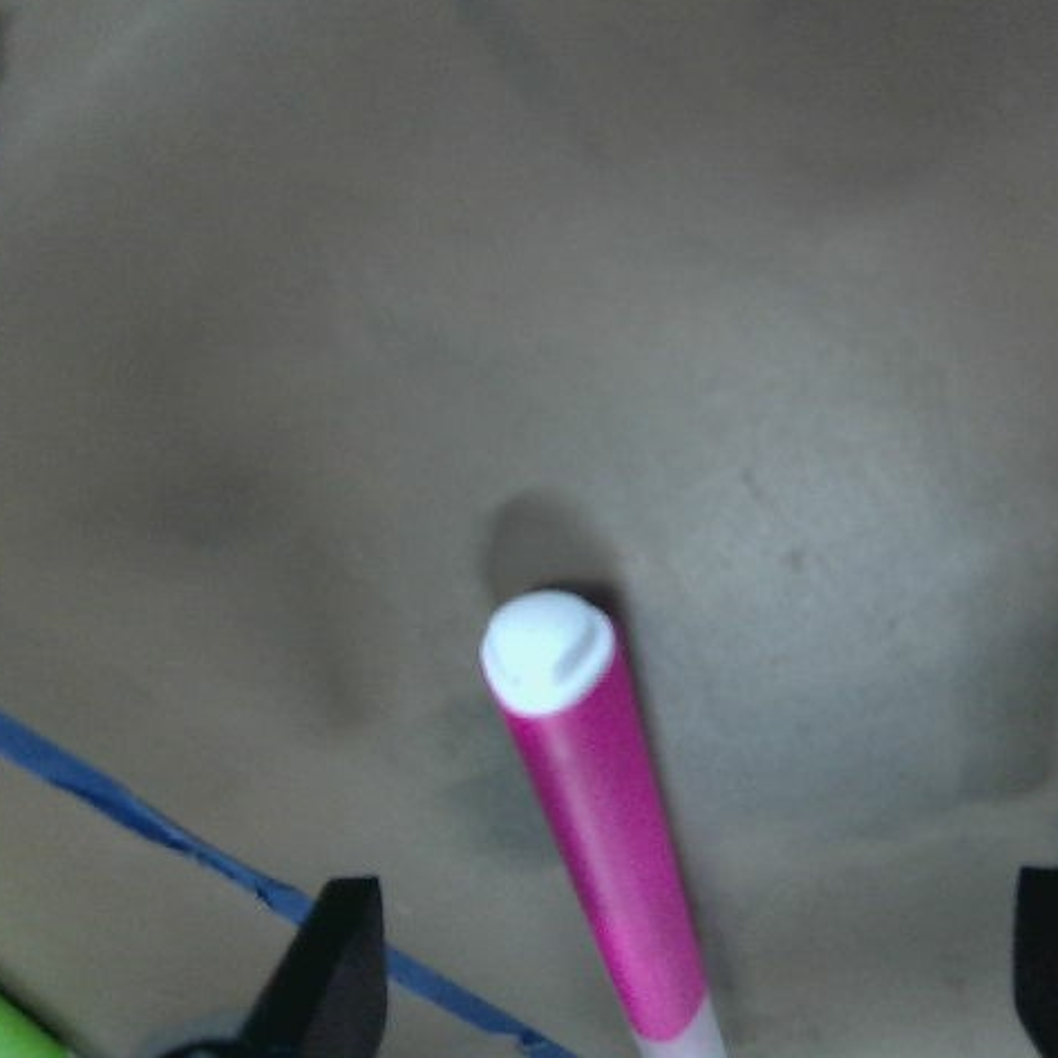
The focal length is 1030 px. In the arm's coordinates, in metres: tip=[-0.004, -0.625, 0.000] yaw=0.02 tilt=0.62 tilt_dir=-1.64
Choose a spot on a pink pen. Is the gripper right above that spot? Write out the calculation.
Pink pen: pixel (555, 667)
Going straight down, the gripper lands at: (695, 903)
Gap right in the image ≈ -0.018 m
Gap up in the image ≈ 0.063 m
Image right, in the arm's axes = (cos(yaw), sin(yaw)) = (cos(0.02), sin(0.02)) = (1.000, 0.020)
Image up, in the arm's axes = (-sin(yaw), cos(yaw)) = (-0.020, 1.000)
Move = gap right × image right + gap up × image up = -0.018 × (1.000, 0.020) + 0.063 × (-0.020, 1.000) = (-0.019, 0.063) m
Goal = tip + move = (-0.004, -0.625) + (-0.019, 0.063) = (-0.023, -0.562) m
Length of the move = √((-0.019)² + 0.063²) = 0.066 m
Lined up (within 0.02 m)? 0.066 ≥ 0.02, so no
